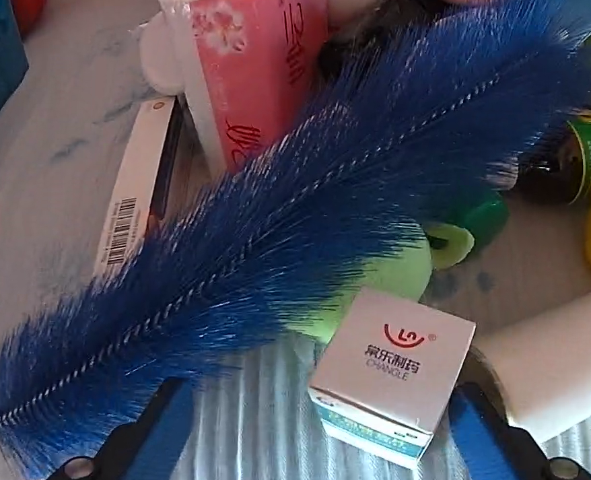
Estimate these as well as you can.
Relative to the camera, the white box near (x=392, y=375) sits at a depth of 100 millimeters.
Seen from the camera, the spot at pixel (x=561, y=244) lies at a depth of 183 millimeters.
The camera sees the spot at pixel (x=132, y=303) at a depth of 122 millimeters.
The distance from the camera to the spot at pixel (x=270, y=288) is 126 millimeters.
